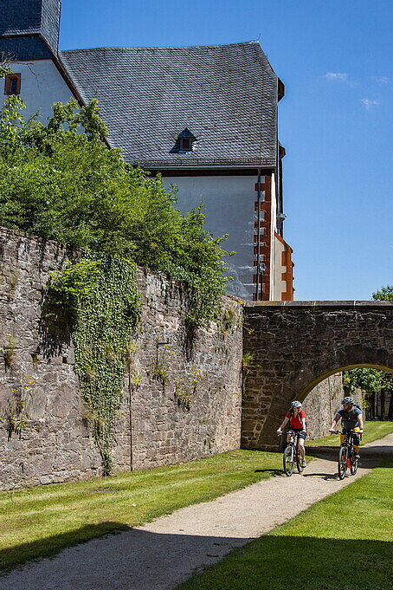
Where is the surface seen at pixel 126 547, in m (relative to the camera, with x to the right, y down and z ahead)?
(-0.69, 2.51, 6.91)

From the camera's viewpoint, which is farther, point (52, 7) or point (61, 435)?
point (52, 7)

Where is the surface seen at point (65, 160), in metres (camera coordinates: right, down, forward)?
(-2.64, -2.69, 14.19)

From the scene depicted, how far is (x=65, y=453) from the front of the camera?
11.4m

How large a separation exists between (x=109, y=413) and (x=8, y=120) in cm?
625

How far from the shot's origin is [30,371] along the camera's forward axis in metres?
10.7

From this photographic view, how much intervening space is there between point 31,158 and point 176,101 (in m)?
17.2

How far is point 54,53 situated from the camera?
27351 millimetres

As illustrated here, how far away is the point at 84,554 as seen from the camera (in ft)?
21.6

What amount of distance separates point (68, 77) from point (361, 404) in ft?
75.9

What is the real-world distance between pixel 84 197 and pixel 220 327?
238 inches

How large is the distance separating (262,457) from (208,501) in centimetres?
742

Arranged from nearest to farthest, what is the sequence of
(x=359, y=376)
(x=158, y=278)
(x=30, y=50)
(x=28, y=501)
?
(x=28, y=501)
(x=158, y=278)
(x=30, y=50)
(x=359, y=376)

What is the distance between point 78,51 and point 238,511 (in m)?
27.6

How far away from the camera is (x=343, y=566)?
6036mm

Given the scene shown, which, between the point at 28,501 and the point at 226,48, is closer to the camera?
the point at 28,501

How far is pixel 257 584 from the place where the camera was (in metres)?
5.36

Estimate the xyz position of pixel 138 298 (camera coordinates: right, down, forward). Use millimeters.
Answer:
(-1105, 67, 13295)

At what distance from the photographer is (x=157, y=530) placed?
7787 mm

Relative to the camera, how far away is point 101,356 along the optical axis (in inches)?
481

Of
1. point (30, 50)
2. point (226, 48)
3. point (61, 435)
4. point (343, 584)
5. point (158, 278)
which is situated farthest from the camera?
point (226, 48)

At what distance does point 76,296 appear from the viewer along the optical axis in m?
11.3

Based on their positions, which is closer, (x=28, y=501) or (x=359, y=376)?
(x=28, y=501)
